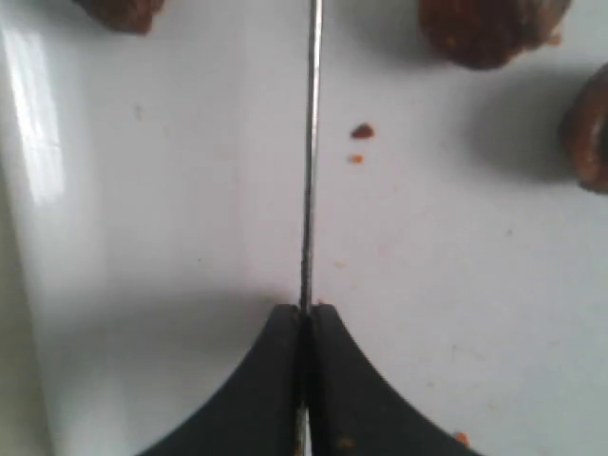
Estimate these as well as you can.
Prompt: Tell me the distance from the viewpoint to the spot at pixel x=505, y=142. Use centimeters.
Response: About 11.1 centimeters

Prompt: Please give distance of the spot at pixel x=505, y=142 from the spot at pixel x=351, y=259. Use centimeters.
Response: About 4.8 centimeters

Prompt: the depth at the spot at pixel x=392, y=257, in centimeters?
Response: About 12.3 centimeters

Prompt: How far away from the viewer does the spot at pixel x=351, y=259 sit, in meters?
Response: About 0.125 meters

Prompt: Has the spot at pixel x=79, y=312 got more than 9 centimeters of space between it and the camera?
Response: Yep

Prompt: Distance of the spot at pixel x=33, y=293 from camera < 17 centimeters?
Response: Yep

